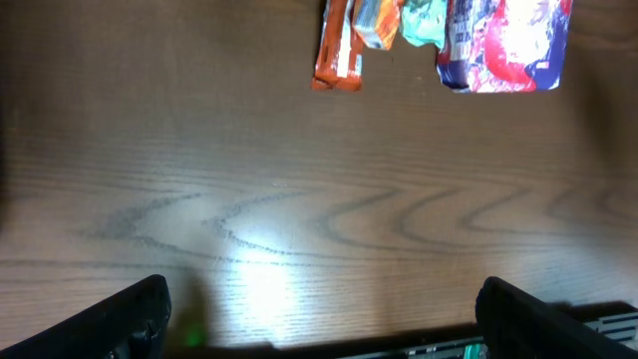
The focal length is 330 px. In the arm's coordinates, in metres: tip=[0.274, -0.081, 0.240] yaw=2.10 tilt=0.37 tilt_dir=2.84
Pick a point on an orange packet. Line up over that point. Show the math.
Orange packet: pixel (337, 68)
Spot straight below the gripper: (252, 163)
Error right in the picture ≈ 0.080 m
Error up in the picture ≈ 0.093 m
Picture right, in the arm's axes = (cos(yaw), sin(yaw)) = (cos(2.10), sin(2.10)) = (-0.505, 0.863)
Picture up, in the arm's axes = (-sin(yaw), cos(yaw)) = (-0.863, -0.505)
Move = error right × picture right + error up × picture up = 0.080 × (-0.505, 0.863) + 0.093 × (-0.863, -0.505) = (-0.121, 0.022) m
Target = tip + move = (0.274, -0.081) + (-0.121, 0.022) = (0.153, -0.059) m
Distance to move = √((-0.121)² + 0.022²) = 0.123 m
Lined up to begin with (within 0.02 m)? 0.123 ≥ 0.02, so no
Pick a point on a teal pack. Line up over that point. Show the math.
Teal pack: pixel (424, 31)
Spot straight below the gripper: (252, 163)
Error right in the picture ≈ 0.160 m
Error up in the picture ≈ 0.129 m
Picture right, in the arm's axes = (cos(yaw), sin(yaw)) = (cos(2.10), sin(2.10)) = (-0.505, 0.863)
Picture up, in the arm's axes = (-sin(yaw), cos(yaw)) = (-0.863, -0.505)
Move = error right × picture right + error up × picture up = 0.160 × (-0.505, 0.863) + 0.129 × (-0.863, -0.505) = (-0.192, 0.073) m
Target = tip + move = (0.274, -0.081) + (-0.192, 0.073) = (0.082, -0.008) m
Distance to move = √((-0.192)² + 0.073²) = 0.205 m
Lined up to begin with (within 0.02 m)? 0.205 ≥ 0.02, so no
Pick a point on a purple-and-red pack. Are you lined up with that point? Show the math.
Purple-and-red pack: pixel (501, 55)
Spot straight below the gripper: (252, 163)
Error right in the picture ≈ 0.235 m
Error up in the picture ≈ 0.108 m
Picture right, in the arm's axes = (cos(yaw), sin(yaw)) = (cos(2.10), sin(2.10)) = (-0.505, 0.863)
Picture up, in the arm's axes = (-sin(yaw), cos(yaw)) = (-0.863, -0.505)
Move = error right × picture right + error up × picture up = 0.235 × (-0.505, 0.863) + 0.108 × (-0.863, -0.505) = (-0.212, 0.148) m
Target = tip + move = (0.274, -0.081) + (-0.212, 0.148) = (0.062, 0.067) m
Distance to move = √((-0.212)² + 0.148²) = 0.259 m
Lined up (within 0.02 m)? 0.259 ≥ 0.02, so no
